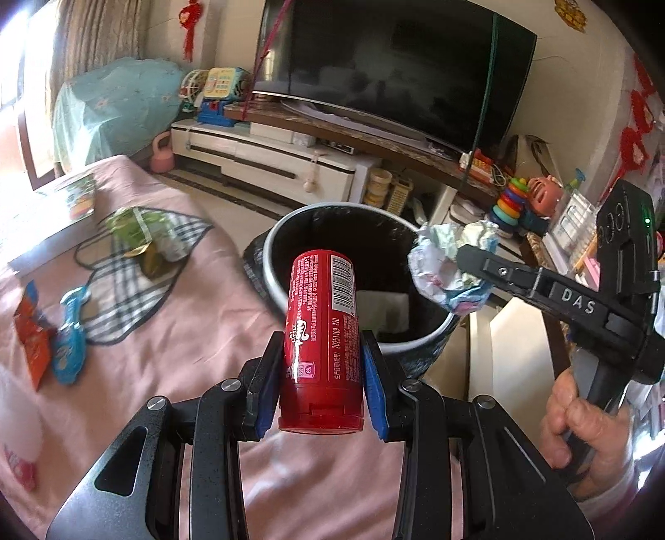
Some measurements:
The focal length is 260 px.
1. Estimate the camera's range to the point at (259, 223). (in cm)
109.7 centimetres, roughly.
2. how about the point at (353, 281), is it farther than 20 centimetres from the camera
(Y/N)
N
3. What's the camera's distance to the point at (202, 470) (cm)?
Looks like 4.2 centimetres.
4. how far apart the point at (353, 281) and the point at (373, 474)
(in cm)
They're about 13.2 centimetres apart.
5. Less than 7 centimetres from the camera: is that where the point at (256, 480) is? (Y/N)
N
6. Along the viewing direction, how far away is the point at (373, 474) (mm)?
The camera is 131 millimetres from the point at (373, 474).
